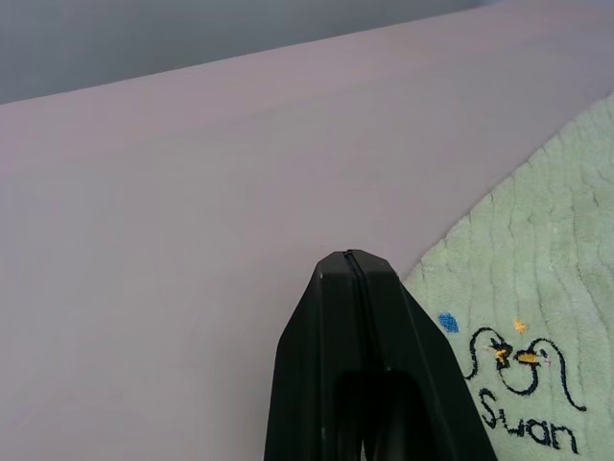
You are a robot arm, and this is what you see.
Farther one, the surface at [509, 326] or the surface at [418, 258]?
A: the surface at [418, 258]
B: the surface at [509, 326]
A
Farther one, the surface at [604, 156] or the surface at [583, 368]?
A: the surface at [583, 368]
B: the surface at [604, 156]
B
Farther one, the surface at [295, 101] or the surface at [541, 287]?
A: the surface at [541, 287]
B: the surface at [295, 101]
B
Need depth of the surface at [505, 263] from the camera.
A: 0.15 metres
B: 0.10 metres
A
I'm wondering how far the surface at [295, 101] is from the surface at [583, 368].
A: 0.15 metres
B: 0.24 metres
B
Any idea how far the surface at [604, 156] is from the surface at [509, 326]?
A: 0.16 metres
B: 0.07 metres
A
